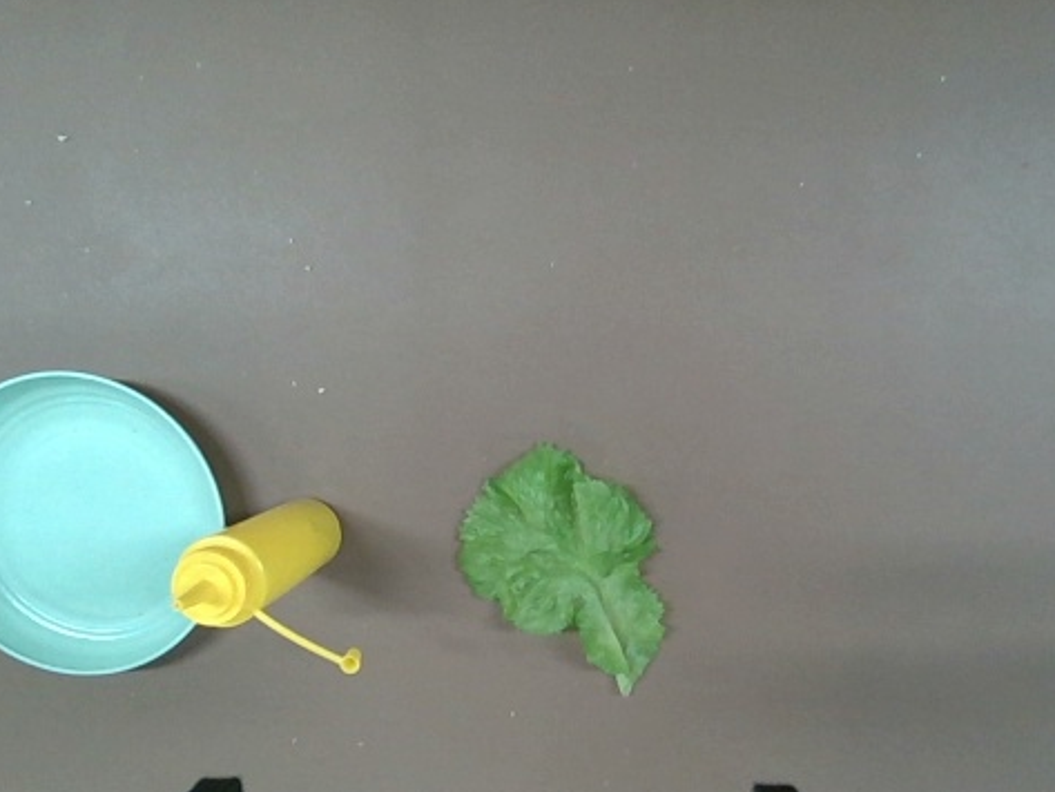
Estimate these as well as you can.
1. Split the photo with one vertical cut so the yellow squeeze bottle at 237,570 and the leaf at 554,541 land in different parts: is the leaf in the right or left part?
right
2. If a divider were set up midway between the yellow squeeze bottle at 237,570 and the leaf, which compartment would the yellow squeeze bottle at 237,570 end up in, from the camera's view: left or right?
left
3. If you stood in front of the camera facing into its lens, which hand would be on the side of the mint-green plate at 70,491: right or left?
right
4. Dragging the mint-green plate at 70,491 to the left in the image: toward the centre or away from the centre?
away from the centre
